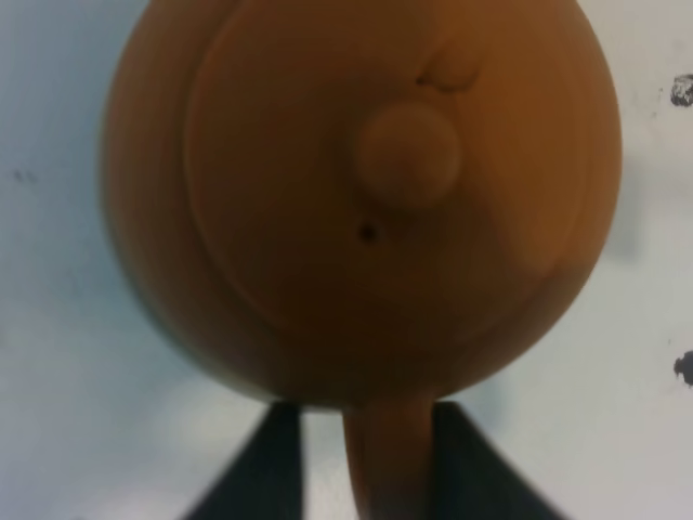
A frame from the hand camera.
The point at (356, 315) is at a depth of 0.093m.
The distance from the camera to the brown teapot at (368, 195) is 0.089m.
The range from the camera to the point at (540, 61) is 0.095m.
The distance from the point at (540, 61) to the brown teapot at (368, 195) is 0.032m.
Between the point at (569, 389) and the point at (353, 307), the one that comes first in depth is the point at (353, 307).
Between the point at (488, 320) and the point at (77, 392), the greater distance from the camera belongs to the point at (77, 392).
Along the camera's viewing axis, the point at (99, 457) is 0.157m out.
